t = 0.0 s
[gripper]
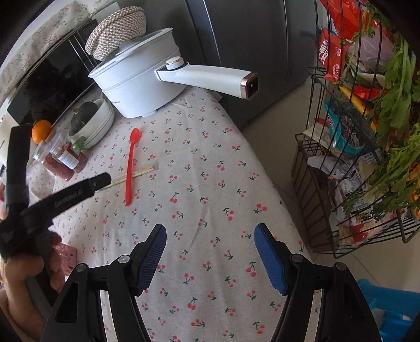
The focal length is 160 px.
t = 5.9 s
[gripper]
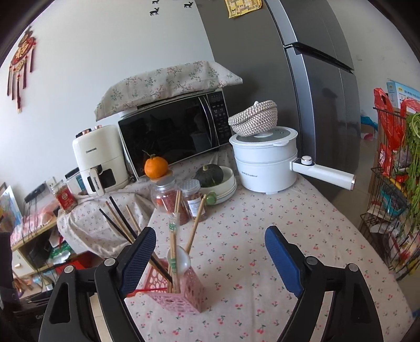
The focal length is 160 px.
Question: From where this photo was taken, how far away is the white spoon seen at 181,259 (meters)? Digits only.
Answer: 0.210

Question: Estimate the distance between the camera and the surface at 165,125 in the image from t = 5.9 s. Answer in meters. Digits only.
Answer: 0.570

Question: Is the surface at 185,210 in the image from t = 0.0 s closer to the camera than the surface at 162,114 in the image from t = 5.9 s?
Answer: Yes

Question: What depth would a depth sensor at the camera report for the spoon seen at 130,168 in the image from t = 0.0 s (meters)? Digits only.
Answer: 0.281

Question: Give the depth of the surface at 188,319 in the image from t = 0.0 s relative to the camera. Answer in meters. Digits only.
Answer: 0.150

